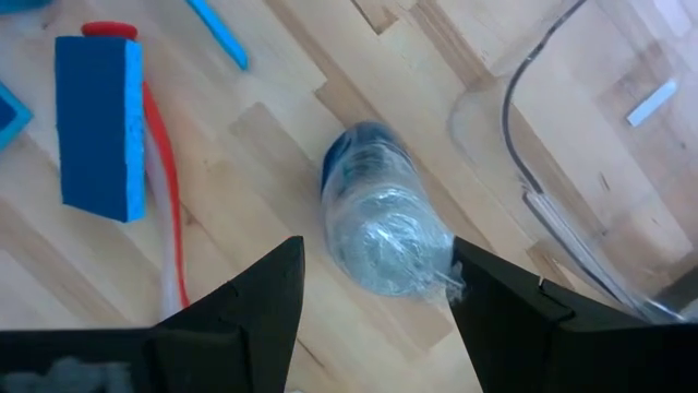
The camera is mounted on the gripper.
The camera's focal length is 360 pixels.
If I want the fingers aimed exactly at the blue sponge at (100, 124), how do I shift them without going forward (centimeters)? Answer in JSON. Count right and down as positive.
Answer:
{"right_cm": -15.5, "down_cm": -2.2}
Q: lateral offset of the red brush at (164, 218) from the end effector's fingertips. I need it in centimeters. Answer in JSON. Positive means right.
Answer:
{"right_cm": -13.7}
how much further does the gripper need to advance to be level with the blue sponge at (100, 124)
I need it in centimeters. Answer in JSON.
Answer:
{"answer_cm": 11.2}
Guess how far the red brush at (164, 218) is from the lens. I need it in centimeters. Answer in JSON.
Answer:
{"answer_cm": 24.4}
